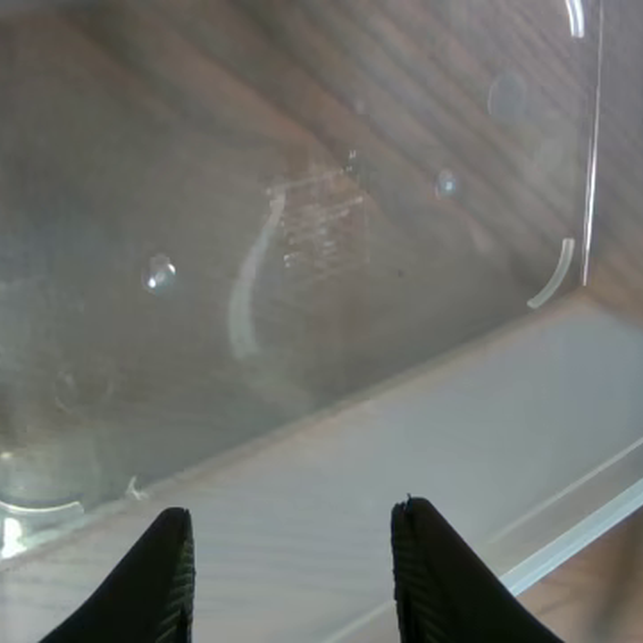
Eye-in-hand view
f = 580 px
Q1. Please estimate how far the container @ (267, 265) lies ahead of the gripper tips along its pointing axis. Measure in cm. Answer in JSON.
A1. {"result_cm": 12.6}

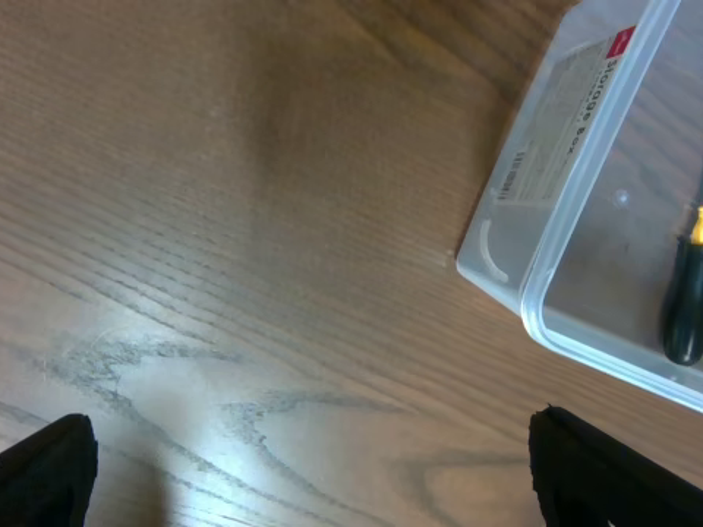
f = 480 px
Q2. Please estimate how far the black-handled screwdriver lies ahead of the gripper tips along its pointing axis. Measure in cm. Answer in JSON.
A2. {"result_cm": 18.1}

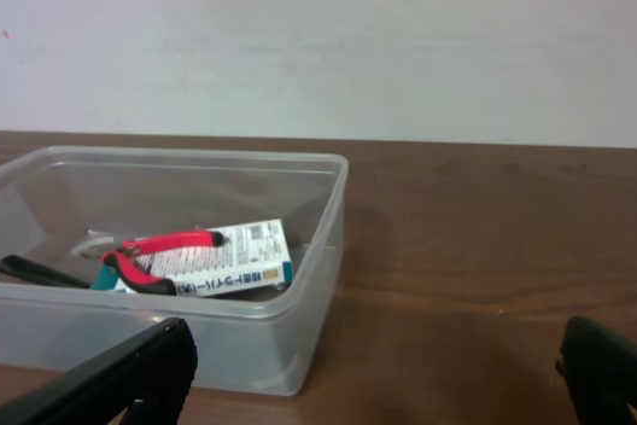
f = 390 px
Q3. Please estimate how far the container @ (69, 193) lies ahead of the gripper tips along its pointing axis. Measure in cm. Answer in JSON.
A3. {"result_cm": 29.1}

